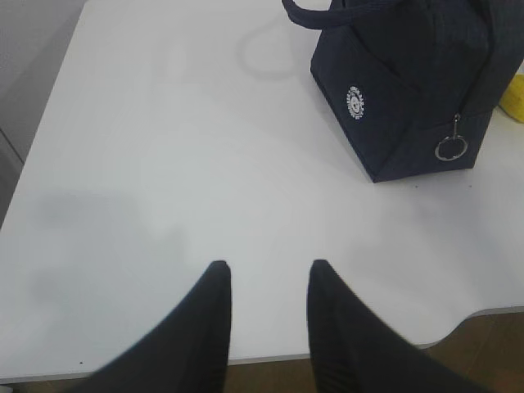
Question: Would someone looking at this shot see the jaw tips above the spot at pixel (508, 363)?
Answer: yes

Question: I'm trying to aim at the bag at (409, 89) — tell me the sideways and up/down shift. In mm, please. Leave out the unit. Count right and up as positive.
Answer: (99, 35)

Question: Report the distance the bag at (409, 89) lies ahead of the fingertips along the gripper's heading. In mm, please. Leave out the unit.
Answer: 189

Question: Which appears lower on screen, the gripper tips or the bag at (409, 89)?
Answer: the gripper tips

